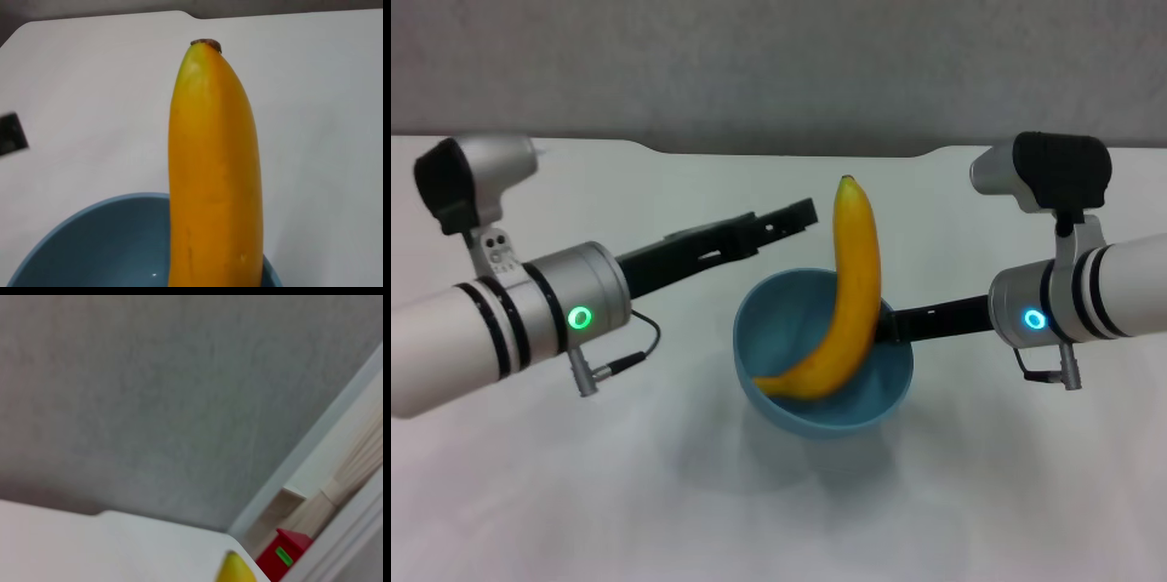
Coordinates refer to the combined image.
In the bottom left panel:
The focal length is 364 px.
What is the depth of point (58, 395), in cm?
44.4
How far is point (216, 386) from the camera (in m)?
0.56
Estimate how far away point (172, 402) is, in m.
0.53
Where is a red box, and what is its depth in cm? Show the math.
Location: (280, 553)
Opposite edges: (271, 543), (293, 562)
Size in the image = √((293 - 271)² + (562 - 543)²) = 29 px
Actual size ≈ 9.9 cm
Depth = focal length · actual size / size in the image = 364 · 9.9 / 29 = 124.3 cm
